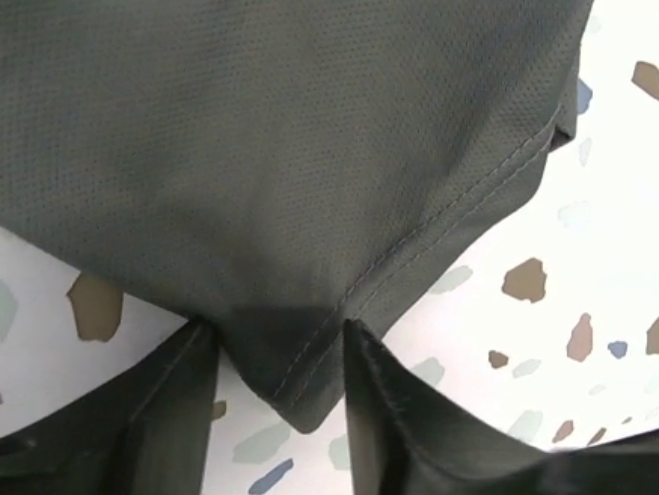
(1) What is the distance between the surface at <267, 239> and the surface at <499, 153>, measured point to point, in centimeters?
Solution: I get 6.6 cm.
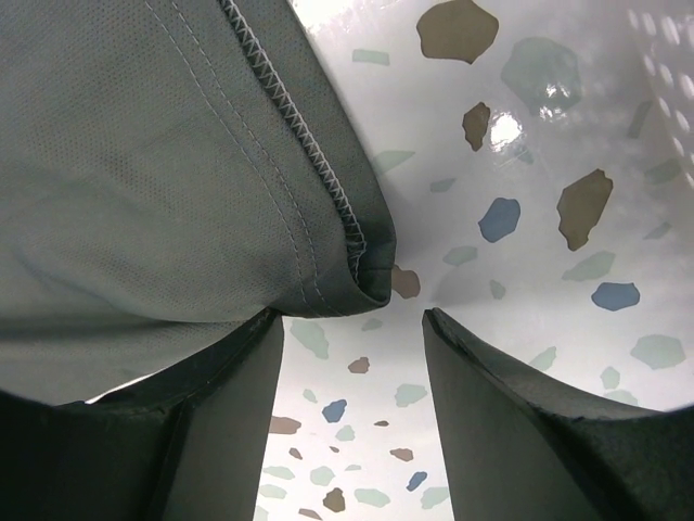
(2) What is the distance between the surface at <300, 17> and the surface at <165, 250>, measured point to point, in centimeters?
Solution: I get 9.2 cm.
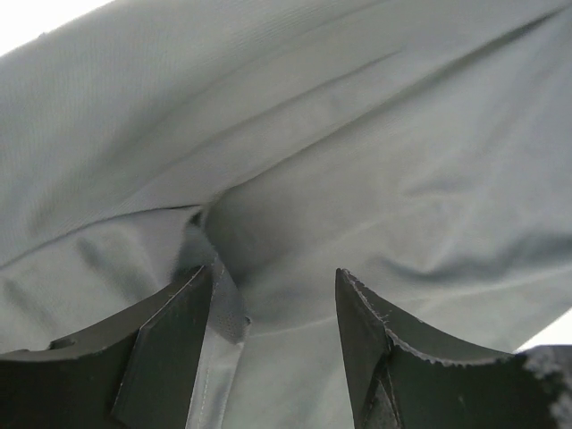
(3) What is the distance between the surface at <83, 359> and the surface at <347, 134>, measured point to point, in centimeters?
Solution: I get 14.4 cm.
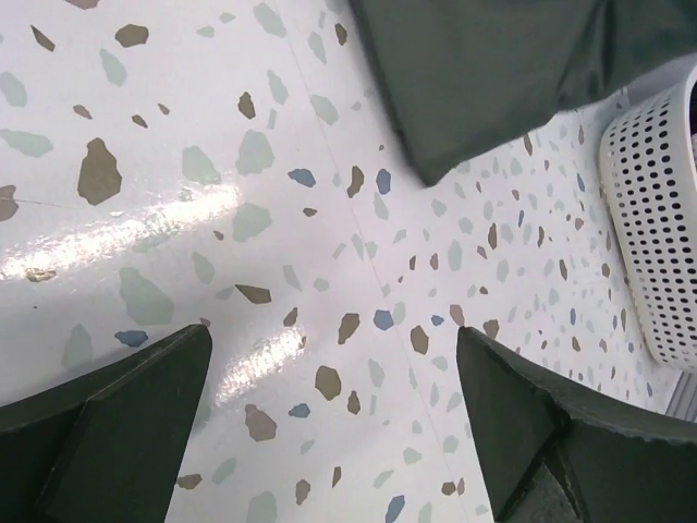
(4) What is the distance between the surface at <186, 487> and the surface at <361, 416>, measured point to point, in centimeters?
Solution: I get 9.2 cm.
